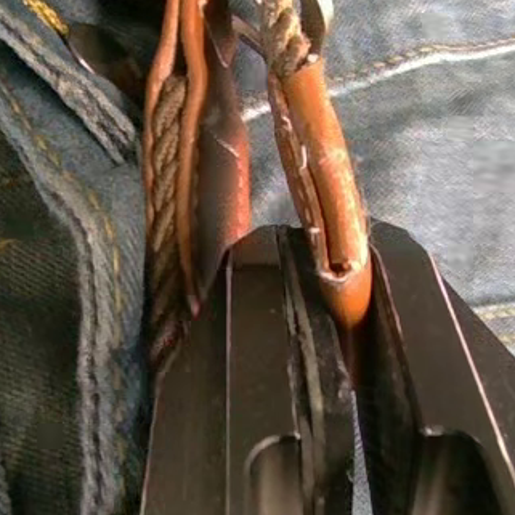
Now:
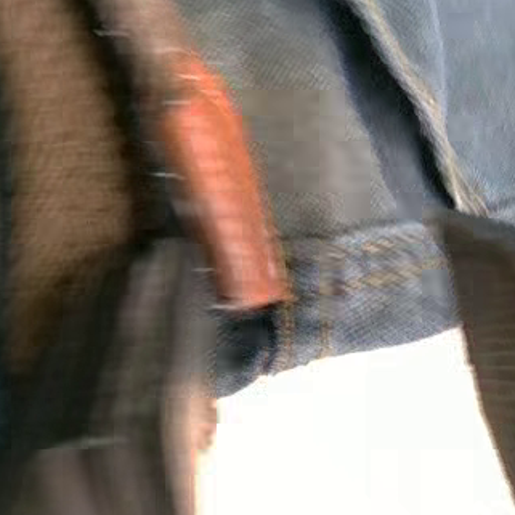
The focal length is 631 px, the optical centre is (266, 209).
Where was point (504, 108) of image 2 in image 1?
out of view
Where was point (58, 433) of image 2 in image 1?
on the gripper
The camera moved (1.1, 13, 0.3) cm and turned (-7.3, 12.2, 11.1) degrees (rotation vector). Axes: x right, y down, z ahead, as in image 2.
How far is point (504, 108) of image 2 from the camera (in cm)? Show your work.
Match in image 1: out of view, so can't triangulate
Estimated depth ≈ 17.0 cm
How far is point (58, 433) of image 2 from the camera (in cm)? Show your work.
Match in image 1: it moves with the camera, so can't triangulate
Estimated depth ≈ 5.4 cm
